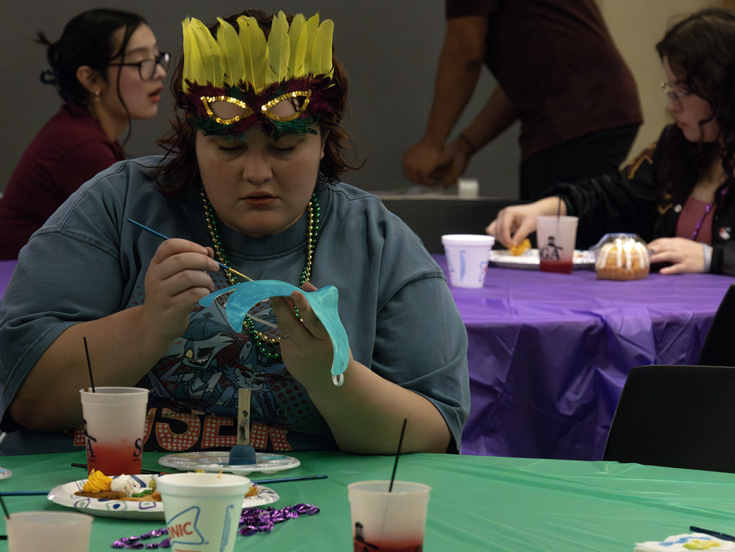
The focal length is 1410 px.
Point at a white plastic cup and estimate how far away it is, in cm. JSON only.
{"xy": [115, 428], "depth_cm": 161.0}
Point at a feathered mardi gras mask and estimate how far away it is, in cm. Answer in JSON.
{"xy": [256, 74], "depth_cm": 186.9}
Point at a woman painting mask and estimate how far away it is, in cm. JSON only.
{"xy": [254, 232], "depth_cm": 195.0}
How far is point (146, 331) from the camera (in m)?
1.781
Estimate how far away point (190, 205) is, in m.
2.019
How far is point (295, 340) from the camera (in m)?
1.666
